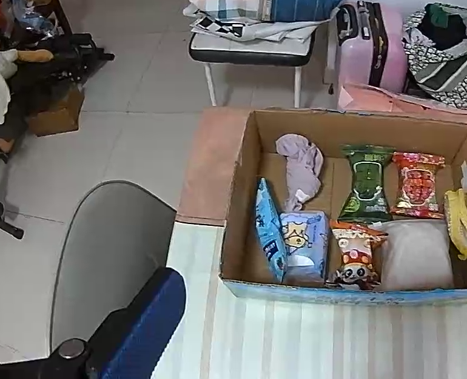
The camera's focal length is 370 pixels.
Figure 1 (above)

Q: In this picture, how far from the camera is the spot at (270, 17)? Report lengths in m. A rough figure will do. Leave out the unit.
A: 1.1
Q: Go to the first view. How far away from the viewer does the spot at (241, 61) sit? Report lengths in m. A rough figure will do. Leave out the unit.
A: 1.2
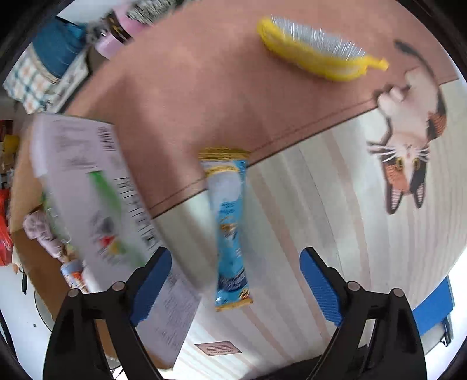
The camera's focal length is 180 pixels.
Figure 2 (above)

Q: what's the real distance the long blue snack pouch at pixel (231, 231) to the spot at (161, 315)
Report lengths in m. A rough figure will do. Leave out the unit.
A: 0.1
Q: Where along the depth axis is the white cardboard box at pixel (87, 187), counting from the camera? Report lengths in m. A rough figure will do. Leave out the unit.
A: 0.1
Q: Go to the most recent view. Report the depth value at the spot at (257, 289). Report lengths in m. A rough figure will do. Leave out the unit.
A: 0.2
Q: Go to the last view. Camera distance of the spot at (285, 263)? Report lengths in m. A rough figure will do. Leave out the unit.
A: 0.2
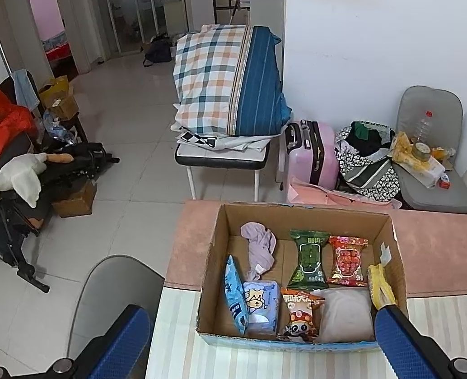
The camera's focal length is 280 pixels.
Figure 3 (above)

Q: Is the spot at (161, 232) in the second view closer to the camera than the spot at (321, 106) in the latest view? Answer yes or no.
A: yes
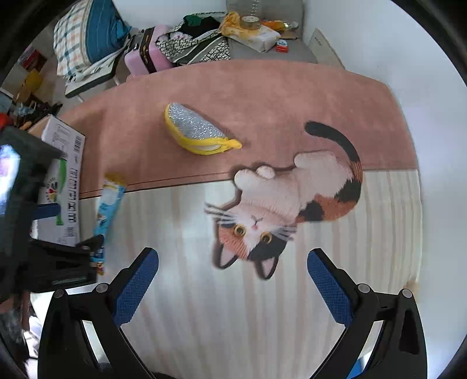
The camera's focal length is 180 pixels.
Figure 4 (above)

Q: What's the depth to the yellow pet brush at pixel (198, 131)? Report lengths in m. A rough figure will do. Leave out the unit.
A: 0.2
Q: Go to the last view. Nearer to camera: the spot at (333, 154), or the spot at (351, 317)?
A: spot at (351, 317)
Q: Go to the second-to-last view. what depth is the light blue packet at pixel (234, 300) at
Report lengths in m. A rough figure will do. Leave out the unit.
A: 0.4
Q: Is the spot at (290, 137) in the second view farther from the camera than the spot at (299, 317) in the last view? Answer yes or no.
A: no
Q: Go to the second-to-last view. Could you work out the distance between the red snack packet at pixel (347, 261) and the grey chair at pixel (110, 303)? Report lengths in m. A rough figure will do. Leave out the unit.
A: 0.5
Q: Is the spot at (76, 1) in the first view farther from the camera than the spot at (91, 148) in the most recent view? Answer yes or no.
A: yes
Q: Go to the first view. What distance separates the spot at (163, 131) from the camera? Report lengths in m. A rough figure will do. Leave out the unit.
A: 1.7
